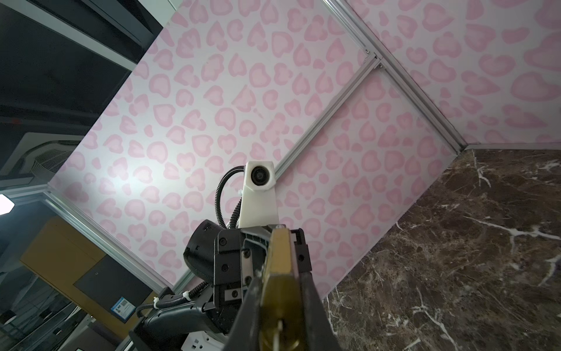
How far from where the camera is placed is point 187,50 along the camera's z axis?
622 mm

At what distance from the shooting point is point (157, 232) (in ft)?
2.253

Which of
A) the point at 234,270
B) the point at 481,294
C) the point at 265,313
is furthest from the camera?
the point at 481,294

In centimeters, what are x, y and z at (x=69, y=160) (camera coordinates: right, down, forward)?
(-69.0, -4.9, 64.7)

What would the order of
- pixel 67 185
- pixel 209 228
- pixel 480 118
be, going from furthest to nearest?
pixel 67 185, pixel 480 118, pixel 209 228

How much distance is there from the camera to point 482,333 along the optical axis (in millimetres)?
321

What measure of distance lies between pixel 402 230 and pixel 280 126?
485 millimetres

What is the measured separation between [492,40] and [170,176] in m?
0.884

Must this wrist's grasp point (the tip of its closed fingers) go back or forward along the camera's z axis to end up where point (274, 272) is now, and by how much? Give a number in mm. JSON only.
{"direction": "back", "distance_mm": 21}

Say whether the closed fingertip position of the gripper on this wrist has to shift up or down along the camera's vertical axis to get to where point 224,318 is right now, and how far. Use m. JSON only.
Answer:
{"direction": "down", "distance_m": 0.143}

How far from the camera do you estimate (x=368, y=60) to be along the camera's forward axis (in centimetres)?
60.6

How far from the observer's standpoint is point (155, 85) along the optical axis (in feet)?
2.072

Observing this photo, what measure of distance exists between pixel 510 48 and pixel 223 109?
0.688 meters

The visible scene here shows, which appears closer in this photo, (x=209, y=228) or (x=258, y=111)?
(x=209, y=228)

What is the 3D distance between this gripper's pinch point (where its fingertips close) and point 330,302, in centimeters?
65.5

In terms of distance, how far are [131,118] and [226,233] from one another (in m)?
0.654

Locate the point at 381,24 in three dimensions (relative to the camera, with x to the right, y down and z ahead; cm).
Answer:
(28.9, -40.1, 55.3)

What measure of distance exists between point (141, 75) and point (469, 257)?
38.44 inches

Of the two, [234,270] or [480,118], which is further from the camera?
[480,118]

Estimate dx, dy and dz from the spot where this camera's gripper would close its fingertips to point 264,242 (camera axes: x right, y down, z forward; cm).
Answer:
(-1.2, 0.3, 7.3)

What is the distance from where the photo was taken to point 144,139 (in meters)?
0.652

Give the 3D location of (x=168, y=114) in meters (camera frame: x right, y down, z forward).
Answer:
(-0.365, -0.189, 0.645)

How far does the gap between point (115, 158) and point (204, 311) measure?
1.993 feet

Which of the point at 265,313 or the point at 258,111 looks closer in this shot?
the point at 265,313

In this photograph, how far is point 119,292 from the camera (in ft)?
2.427

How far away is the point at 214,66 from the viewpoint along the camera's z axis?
63.2 cm

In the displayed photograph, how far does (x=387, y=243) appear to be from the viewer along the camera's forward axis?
606 millimetres
